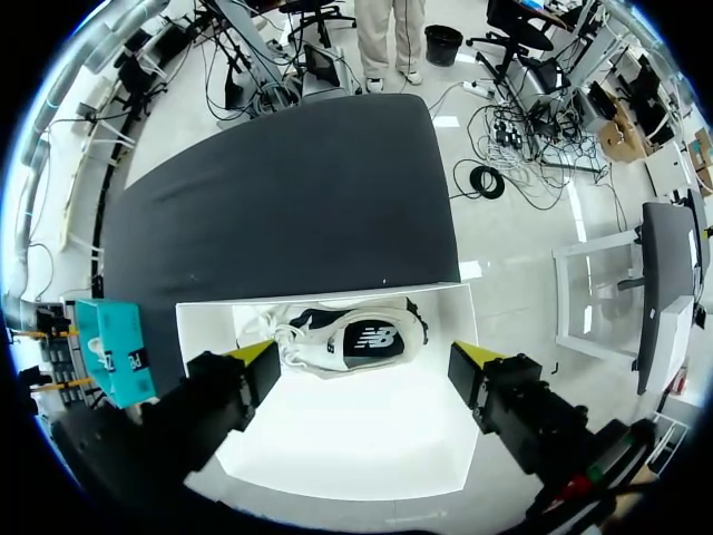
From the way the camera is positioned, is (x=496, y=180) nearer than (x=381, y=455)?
No

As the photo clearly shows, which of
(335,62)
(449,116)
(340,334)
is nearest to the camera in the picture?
(340,334)

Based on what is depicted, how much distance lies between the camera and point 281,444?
342mm

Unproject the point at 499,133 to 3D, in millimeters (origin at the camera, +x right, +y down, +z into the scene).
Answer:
(796, -748, 1071)

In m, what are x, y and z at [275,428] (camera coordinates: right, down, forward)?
(-0.176, 0.334, 0.350)

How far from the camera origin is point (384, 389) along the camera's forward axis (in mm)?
342

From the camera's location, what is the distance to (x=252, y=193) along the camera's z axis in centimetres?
40.3

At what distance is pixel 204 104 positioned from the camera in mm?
1445

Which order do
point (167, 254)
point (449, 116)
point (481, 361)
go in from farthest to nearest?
point (449, 116) → point (167, 254) → point (481, 361)

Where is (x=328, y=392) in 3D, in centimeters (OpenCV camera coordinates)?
(-6.2, 22.6, 35.0)

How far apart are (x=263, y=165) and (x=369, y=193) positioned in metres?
0.223

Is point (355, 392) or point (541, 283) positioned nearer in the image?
point (355, 392)

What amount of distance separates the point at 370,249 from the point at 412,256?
0.222 ft

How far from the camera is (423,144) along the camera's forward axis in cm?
37.8

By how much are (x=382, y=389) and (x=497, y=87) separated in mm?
1880

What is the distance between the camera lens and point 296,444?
34.2 centimetres

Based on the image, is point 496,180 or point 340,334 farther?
point 496,180

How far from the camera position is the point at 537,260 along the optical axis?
3.426ft

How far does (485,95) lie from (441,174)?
4.577 ft

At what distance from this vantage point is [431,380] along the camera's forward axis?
1.100 feet

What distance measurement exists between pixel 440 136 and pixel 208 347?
1.384m

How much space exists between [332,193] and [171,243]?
0.418m

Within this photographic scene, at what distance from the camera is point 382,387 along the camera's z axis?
1.124 feet
